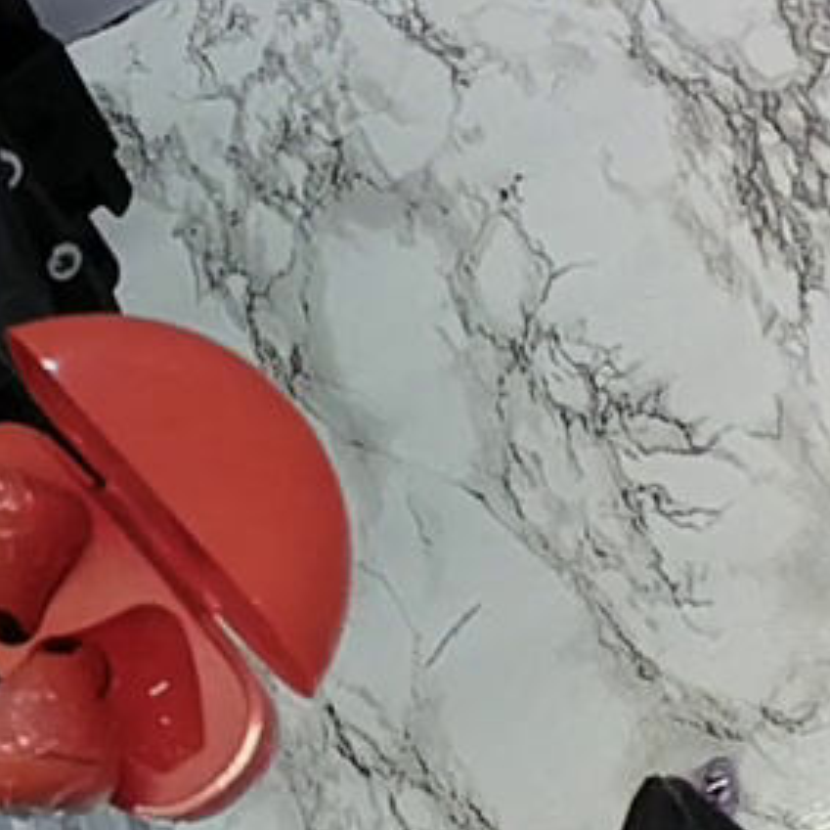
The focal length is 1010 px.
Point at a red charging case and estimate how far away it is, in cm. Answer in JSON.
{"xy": [112, 593], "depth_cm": 9.8}
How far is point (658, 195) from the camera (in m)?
0.389
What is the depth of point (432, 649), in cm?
33.8
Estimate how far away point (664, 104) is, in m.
0.408
